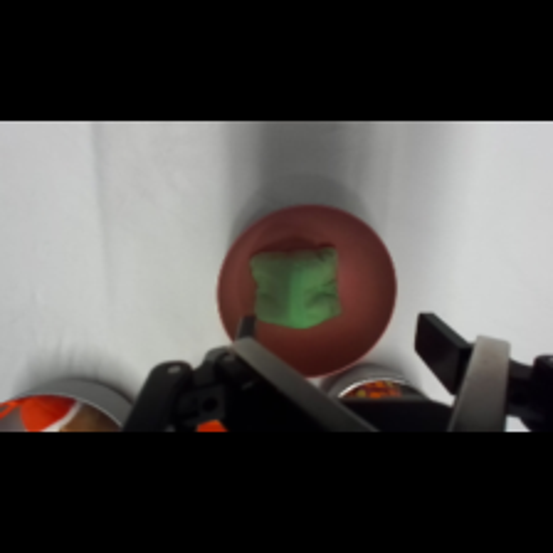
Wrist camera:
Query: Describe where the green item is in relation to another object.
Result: The green item is in the round reddish bowl.
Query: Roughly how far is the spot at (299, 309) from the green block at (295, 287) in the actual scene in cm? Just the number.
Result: 2.5
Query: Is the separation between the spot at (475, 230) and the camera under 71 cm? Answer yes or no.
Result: Yes
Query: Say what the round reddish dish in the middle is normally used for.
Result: Holding or serving food
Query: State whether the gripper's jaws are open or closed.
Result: The gripper's jaws are open.
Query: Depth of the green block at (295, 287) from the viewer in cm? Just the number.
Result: 32.3
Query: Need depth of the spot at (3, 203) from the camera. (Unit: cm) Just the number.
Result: 31.5
